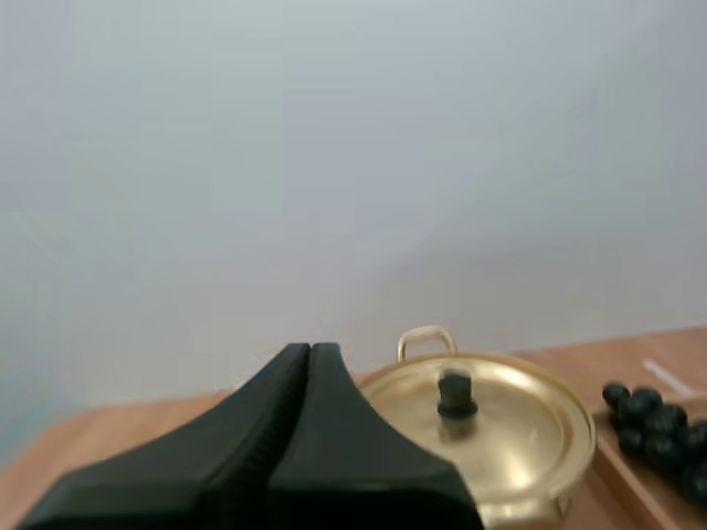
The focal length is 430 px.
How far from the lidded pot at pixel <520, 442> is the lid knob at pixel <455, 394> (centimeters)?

In the real scene, the lid knob at pixel <455, 394> and the lidded pot at pixel <520, 442> are separated by 4.8 centimeters, point to point.

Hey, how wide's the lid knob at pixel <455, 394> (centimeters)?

Width-wise, the lid knob at pixel <455, 394> comes in at 2.0 centimeters.

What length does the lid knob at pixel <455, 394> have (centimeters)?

End to end, the lid knob at pixel <455, 394> spans about 3.1 centimeters.

